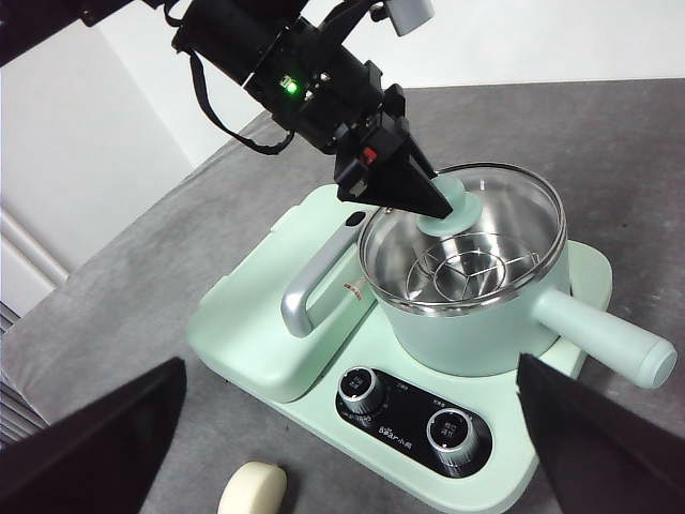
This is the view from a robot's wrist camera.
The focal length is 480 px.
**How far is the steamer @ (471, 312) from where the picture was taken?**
0.325 metres.

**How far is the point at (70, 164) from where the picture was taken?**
1.411 metres.

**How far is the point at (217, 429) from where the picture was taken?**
0.503 metres.

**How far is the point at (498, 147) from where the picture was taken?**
0.674 metres.

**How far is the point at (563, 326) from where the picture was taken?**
0.322 metres.

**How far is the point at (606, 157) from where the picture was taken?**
0.579 metres.

